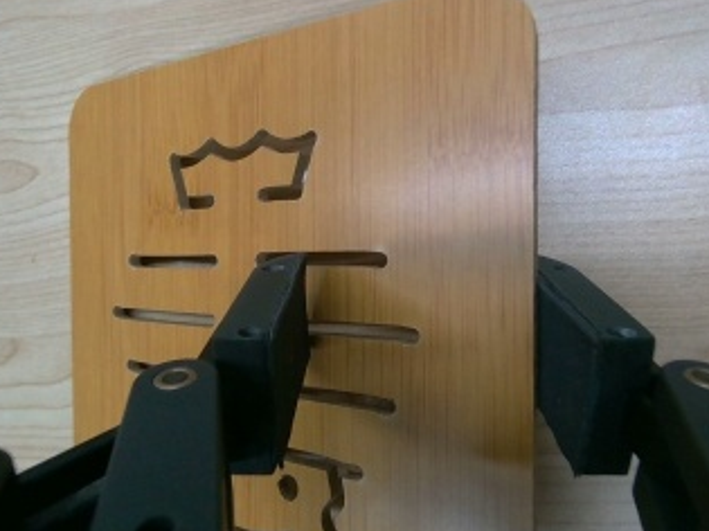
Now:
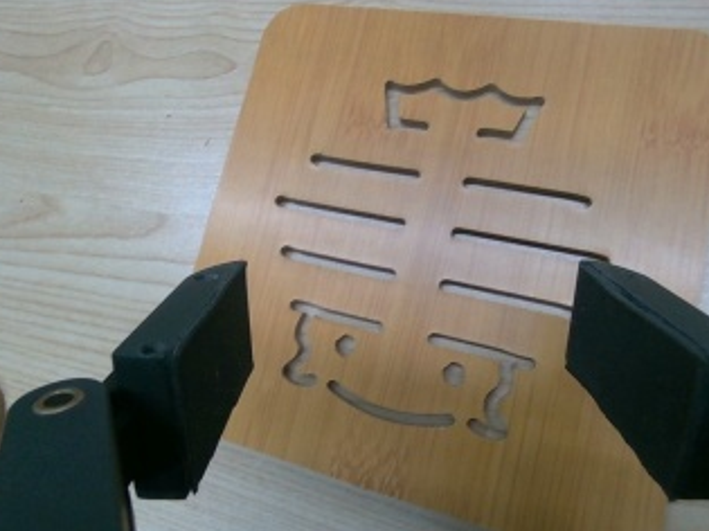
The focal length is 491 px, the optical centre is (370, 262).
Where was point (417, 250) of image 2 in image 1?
hidden
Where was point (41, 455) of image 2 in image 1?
on the gripper
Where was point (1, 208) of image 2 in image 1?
out of view
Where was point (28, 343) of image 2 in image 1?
out of view
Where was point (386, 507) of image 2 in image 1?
out of view
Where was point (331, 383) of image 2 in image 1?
hidden
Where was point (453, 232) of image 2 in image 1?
hidden
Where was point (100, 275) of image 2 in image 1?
out of view
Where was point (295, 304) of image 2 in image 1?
hidden
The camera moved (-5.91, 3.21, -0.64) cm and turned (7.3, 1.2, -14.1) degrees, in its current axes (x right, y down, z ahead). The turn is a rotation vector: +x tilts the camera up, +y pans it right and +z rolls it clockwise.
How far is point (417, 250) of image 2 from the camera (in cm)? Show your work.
In image 1: hidden, so can't triangulate
Estimated depth ≈ 14.3 cm
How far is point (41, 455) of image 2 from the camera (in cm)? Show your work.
In image 1: it moves with the camera, so can't triangulate
Estimated depth ≈ 5.4 cm
